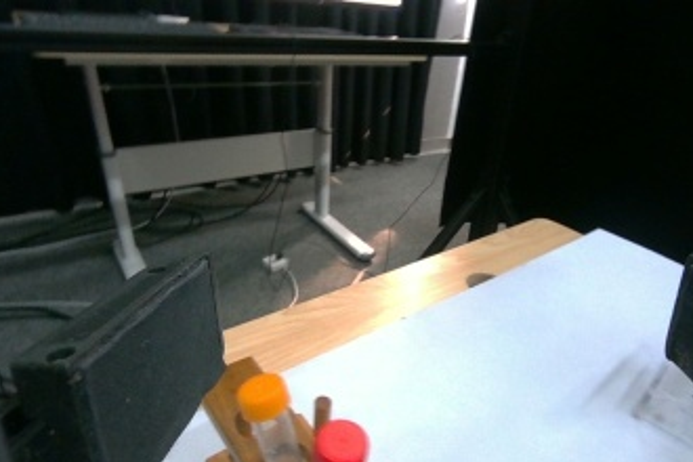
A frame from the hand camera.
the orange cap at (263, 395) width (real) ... 2.0cm
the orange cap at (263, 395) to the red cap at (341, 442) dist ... 4.3cm
